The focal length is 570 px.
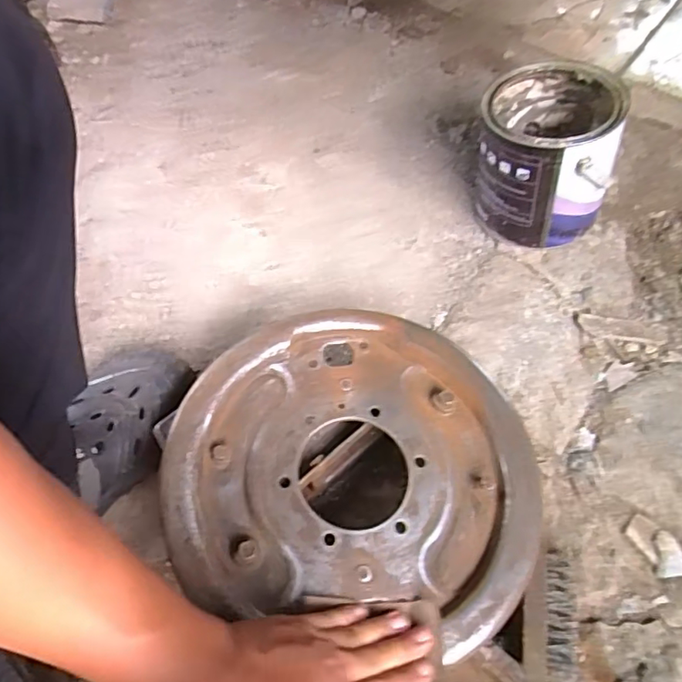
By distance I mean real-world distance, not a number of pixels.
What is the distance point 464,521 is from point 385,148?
0.53 meters

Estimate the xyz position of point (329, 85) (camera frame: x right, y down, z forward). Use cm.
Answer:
(-1.8, -37.8, 83.6)

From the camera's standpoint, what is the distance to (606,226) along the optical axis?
69.1cm

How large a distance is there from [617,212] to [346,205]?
1.133 ft

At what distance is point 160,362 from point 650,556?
0.50m

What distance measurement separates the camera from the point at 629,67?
0.84 meters

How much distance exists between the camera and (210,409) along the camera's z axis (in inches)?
18.40

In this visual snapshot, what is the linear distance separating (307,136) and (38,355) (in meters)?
0.56

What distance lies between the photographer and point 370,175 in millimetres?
764

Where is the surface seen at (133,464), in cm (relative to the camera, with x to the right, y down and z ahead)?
(-19.3, 11.5, 52.6)

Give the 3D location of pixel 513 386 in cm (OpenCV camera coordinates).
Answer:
(18.1, 4.8, 59.2)

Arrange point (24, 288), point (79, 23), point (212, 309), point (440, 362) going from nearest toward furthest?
point (24, 288), point (440, 362), point (212, 309), point (79, 23)

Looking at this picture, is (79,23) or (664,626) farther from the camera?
(79,23)

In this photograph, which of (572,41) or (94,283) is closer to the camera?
(94,283)

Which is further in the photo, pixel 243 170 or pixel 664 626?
pixel 243 170

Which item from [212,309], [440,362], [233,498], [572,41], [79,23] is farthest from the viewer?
[79,23]

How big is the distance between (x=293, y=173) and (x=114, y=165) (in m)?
0.25

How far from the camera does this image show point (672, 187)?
28.83 inches

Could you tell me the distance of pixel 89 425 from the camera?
20.40 inches

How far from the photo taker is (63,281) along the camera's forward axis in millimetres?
357

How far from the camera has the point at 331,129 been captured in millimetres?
803

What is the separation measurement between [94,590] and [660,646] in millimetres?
459

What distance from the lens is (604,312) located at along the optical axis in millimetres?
637
